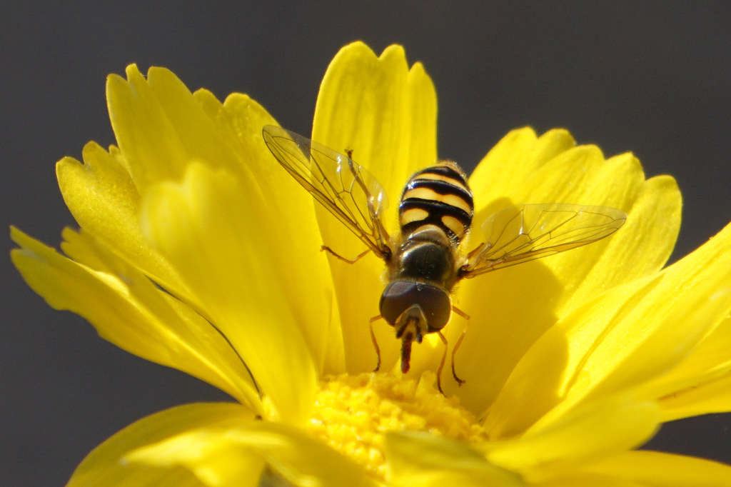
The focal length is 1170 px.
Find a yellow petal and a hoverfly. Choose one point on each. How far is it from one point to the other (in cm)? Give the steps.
Yellow petal: at (388, 153), depth: about 5.3 cm
Hoverfly: at (432, 233), depth: about 5.1 cm
Gap in the image plane: about 0.4 cm
Depth gap = 5.3 - 5.1 = 0.2 cm
Straight-line distance = sqrt(gap in the image plane^2 + depth gap^2) = sqrt(0.4^2 + 0.2^2) = 0.4 cm
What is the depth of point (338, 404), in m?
0.046
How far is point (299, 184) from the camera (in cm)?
5.0
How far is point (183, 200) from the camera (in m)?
0.035
